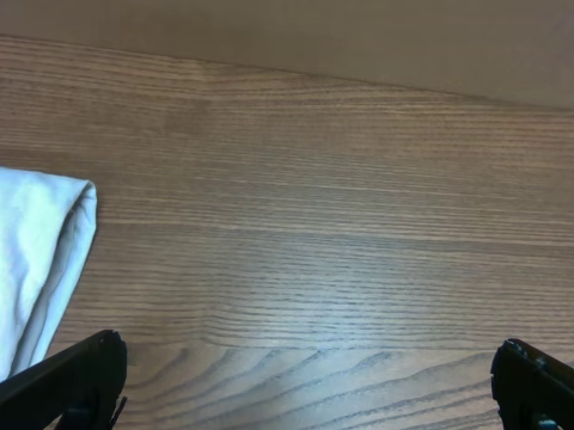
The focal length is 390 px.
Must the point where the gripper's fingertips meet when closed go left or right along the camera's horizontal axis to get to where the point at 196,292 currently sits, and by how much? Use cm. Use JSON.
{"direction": "left", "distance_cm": 7.2}

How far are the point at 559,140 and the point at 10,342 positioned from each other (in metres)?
0.50

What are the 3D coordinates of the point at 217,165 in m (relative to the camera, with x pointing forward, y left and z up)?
(0.335, 0.059, 0.042)

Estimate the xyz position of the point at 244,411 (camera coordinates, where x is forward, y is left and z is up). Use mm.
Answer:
(265, 29, -134)

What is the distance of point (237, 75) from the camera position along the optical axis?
1.227 feet

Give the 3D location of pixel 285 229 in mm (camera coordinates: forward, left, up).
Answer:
(319, 1, -12)

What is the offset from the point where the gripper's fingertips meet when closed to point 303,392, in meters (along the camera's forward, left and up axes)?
(0.178, -0.006, -0.092)

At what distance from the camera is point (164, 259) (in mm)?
299

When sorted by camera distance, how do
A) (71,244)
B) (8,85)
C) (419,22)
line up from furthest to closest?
1. (8,85)
2. (419,22)
3. (71,244)

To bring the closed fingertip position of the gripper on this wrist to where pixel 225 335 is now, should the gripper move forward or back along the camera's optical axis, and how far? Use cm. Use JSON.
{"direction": "forward", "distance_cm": 18.8}

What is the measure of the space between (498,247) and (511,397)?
0.29m

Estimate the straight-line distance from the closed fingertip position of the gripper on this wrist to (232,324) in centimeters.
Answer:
20.1

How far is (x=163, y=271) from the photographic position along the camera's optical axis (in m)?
0.29

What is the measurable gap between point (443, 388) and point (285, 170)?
216 millimetres

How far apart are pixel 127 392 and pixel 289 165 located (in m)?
0.21

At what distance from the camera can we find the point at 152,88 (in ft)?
1.17

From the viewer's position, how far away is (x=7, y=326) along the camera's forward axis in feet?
0.74

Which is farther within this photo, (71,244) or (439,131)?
(439,131)

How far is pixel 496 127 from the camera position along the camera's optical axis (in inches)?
15.35

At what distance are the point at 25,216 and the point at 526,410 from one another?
10.67 inches

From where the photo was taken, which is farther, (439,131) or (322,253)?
(439,131)

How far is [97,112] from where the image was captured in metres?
0.34

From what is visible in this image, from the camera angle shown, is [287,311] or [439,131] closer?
[287,311]

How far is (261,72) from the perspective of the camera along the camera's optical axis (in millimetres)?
379

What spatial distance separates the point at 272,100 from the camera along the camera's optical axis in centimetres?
36.8

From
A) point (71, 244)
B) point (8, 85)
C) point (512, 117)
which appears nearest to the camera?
point (71, 244)

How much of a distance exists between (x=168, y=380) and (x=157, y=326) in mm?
37
